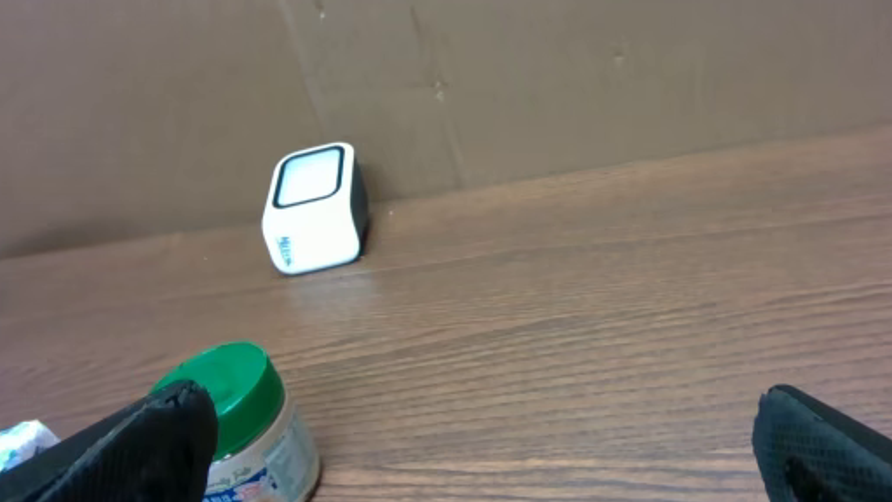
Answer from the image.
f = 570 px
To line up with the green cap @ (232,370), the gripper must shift left.
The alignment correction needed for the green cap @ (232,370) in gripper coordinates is 13.4cm to the left and 13.0cm down.
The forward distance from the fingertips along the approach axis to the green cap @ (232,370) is 15.8cm.
